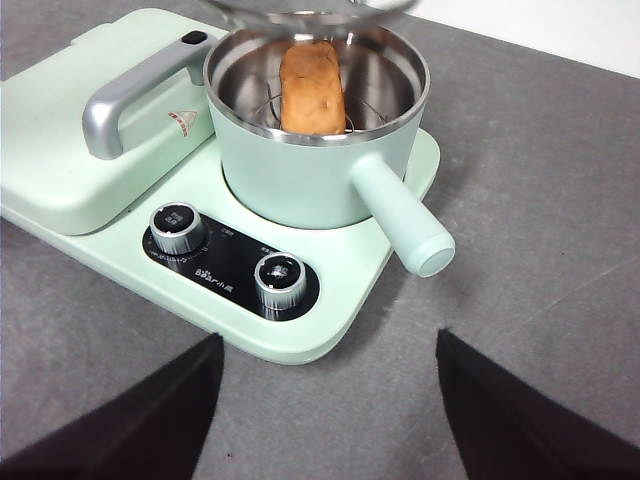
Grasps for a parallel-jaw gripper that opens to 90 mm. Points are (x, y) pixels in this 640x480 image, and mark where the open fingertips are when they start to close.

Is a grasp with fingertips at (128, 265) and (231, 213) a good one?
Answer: No

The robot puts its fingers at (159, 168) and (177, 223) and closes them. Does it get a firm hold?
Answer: No

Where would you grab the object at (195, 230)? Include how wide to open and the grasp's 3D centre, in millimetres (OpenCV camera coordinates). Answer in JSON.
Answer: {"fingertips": [[151, 208], [208, 262]], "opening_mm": 68, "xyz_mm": [-106, -3, 321]}

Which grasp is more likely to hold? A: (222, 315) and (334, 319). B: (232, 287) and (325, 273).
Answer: B

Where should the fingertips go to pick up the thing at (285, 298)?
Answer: [[240, 287], [320, 282]]

